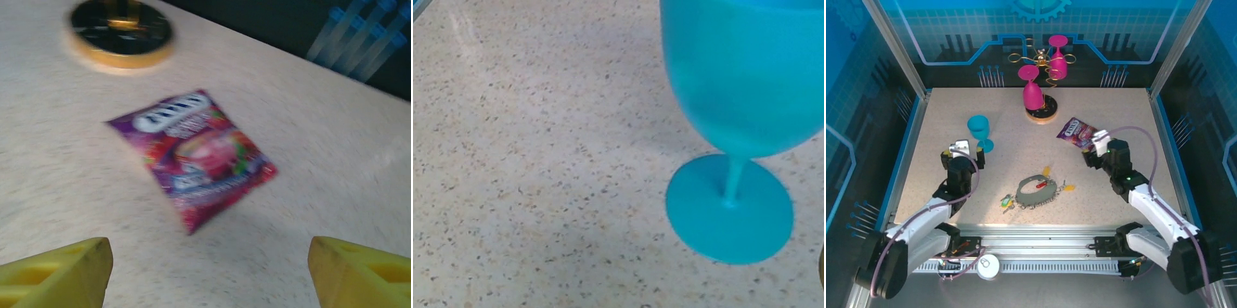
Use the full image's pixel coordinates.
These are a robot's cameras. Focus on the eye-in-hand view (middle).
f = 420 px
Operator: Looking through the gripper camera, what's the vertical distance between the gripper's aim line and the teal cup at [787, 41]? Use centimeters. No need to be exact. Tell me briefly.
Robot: You need 3 cm up.
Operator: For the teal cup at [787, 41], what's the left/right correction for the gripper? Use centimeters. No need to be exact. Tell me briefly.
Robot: That's 5 cm right.
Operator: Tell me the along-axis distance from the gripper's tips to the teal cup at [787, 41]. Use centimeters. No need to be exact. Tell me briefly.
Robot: That'd be 5 cm.
